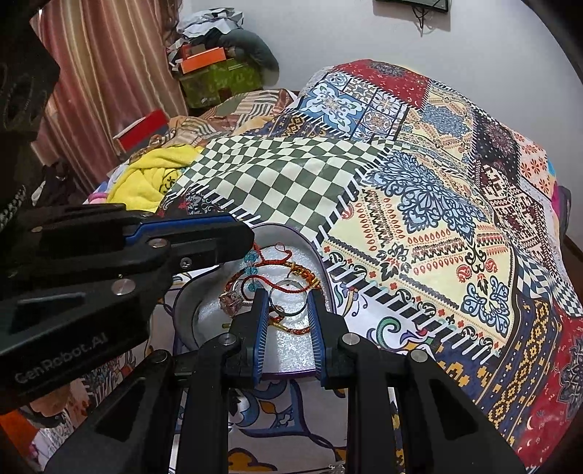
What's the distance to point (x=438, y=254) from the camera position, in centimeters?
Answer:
about 13.5 cm
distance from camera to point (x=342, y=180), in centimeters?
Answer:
about 18.2 cm
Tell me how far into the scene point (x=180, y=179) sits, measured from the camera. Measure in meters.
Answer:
about 0.284 m
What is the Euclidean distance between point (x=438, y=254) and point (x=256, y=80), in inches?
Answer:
about 67.1 in
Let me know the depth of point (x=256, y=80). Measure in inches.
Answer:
about 52.2 in
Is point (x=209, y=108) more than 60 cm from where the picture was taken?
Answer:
yes
